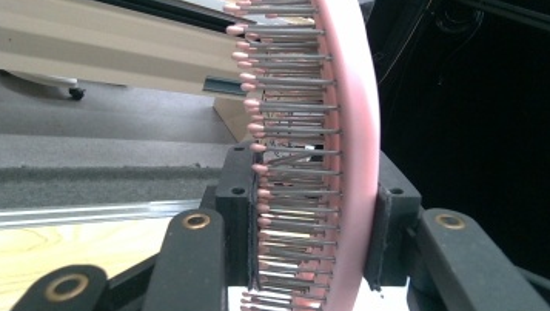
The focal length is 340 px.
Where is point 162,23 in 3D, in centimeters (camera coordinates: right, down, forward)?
(-39.8, -46.6, 116.1)

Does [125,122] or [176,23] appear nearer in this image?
[176,23]

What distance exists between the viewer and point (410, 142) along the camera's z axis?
1429 mm

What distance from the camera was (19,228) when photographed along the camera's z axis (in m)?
0.303

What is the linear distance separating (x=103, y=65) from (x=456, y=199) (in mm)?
1377

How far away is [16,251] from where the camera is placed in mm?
282

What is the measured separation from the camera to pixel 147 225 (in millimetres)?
360

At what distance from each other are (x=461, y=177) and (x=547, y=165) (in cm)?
27.4

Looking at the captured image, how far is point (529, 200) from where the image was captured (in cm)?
106.4

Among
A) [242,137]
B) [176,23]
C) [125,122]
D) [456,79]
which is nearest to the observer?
[176,23]

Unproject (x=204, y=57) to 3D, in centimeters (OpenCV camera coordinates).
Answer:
(-28.1, -38.8, 130.9)

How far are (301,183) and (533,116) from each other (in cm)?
125.5

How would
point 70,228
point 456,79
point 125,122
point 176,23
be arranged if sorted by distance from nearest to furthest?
point 70,228 → point 176,23 → point 456,79 → point 125,122

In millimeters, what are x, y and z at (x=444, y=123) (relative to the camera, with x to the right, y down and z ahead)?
(659, -124, 1313)

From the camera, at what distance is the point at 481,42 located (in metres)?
1.189

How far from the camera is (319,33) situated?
0.258ft

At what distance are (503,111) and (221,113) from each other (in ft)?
4.571

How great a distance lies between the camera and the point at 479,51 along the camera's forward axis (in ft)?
3.916

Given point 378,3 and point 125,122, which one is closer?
point 378,3

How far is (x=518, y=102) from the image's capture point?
1087 mm

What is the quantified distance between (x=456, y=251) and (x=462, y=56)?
1415mm

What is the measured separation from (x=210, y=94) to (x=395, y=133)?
821 millimetres

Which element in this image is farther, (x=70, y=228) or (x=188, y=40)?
(x=188, y=40)
